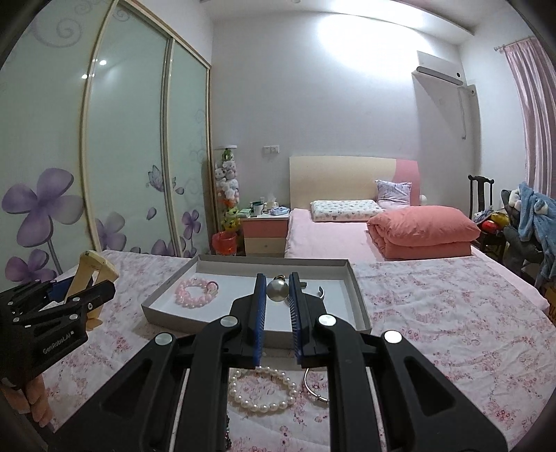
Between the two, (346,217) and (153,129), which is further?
(346,217)

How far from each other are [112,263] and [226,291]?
1.275 feet

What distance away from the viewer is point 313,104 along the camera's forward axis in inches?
78.35

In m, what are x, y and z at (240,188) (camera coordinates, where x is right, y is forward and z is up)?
(-0.409, 2.306, 0.409)

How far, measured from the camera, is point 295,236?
151.3 centimetres

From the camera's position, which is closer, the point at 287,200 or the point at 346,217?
the point at 346,217

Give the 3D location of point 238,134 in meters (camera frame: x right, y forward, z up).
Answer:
(-0.428, 2.159, 0.994)

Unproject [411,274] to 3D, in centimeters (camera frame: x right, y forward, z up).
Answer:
(28.4, 38.2, -10.2)

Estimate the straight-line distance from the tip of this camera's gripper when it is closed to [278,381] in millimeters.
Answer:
146

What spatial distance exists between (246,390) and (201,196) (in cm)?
209.5

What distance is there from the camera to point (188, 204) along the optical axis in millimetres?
1821

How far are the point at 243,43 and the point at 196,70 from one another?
0.743 m

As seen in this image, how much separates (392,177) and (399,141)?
443 mm

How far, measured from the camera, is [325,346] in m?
0.064

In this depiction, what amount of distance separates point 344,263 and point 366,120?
2139mm

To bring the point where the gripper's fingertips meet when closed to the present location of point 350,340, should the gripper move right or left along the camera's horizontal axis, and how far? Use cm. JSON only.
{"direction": "right", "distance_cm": 2.3}

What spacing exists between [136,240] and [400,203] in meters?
2.296

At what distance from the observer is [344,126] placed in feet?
6.623

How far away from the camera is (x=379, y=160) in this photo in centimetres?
200.8

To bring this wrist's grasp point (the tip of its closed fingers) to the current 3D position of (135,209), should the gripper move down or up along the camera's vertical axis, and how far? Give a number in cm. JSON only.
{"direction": "up", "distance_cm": 14.2}

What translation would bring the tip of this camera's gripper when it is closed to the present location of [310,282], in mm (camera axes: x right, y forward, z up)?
(59, 259, -69)

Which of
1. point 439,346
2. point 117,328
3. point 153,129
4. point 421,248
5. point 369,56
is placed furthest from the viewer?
point 369,56

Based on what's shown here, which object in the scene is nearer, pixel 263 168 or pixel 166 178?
pixel 166 178

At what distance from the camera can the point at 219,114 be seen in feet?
6.942

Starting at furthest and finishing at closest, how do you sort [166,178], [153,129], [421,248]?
1. [166,178]
2. [153,129]
3. [421,248]

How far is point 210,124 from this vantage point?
7.061 ft

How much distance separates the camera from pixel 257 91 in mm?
2012
